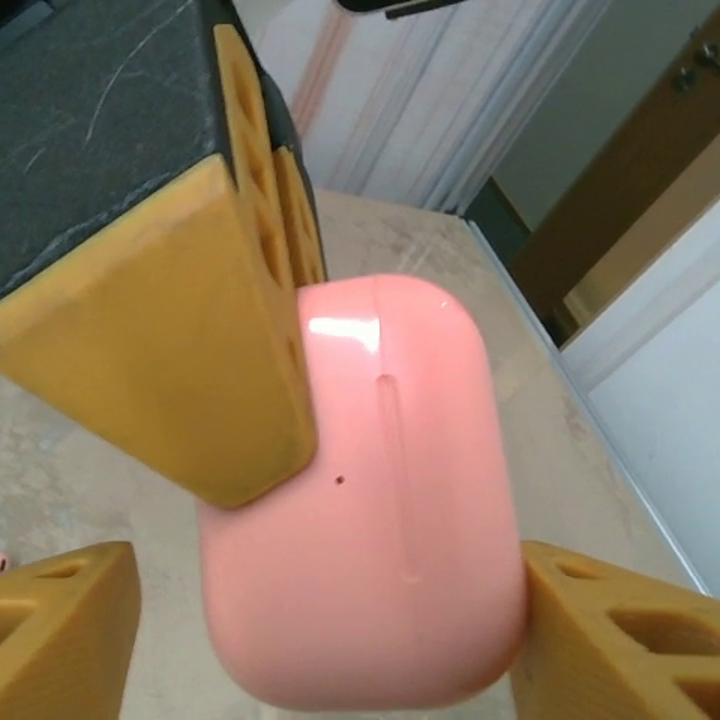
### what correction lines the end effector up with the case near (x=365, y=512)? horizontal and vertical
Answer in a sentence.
I'd say 6 mm to the right and 20 mm up.

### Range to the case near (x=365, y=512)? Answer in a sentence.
Its depth is about 77 mm.

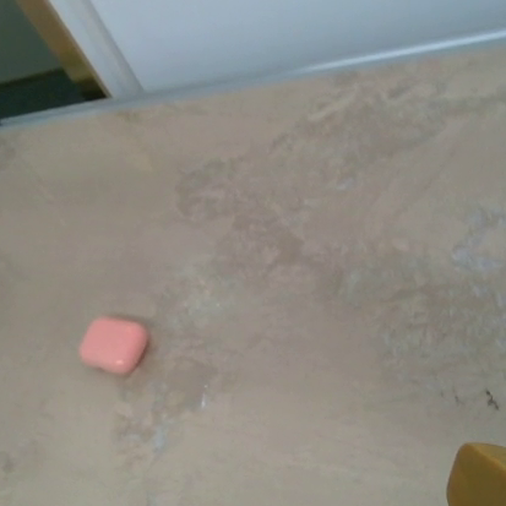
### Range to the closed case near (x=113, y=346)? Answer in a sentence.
Its depth is about 394 mm.

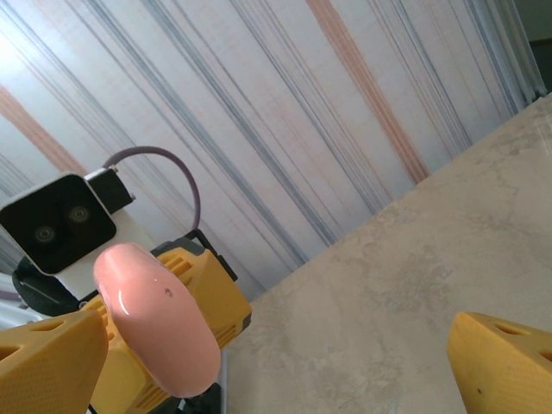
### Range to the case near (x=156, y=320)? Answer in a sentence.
Its depth is about 90 mm.

